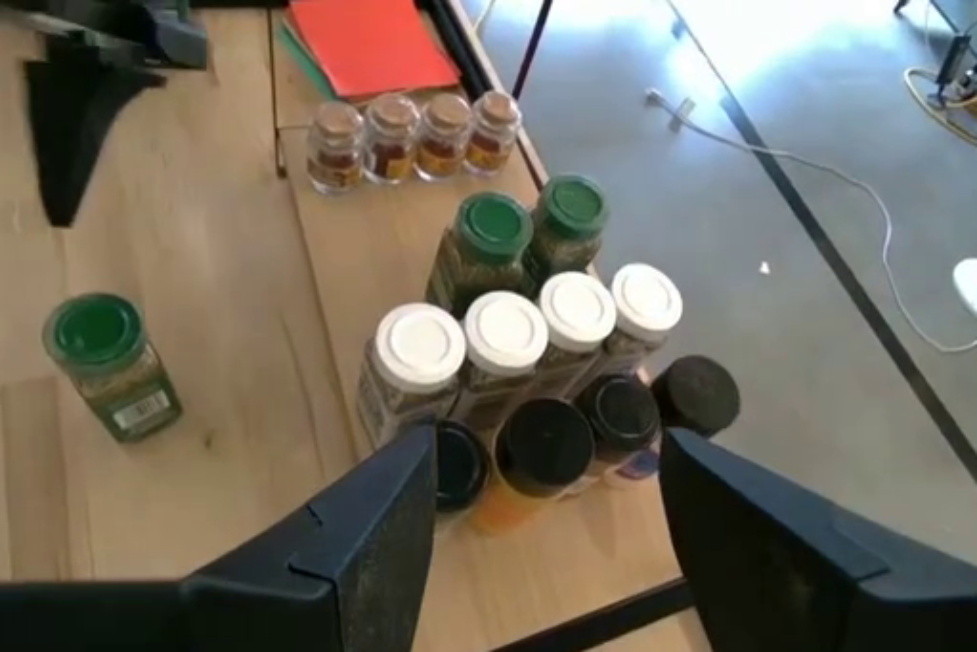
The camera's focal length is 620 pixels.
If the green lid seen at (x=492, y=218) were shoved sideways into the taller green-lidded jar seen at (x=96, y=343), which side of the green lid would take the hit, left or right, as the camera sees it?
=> left
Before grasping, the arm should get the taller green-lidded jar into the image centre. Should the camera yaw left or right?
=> left
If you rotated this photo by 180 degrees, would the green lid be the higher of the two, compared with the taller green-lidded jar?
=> no
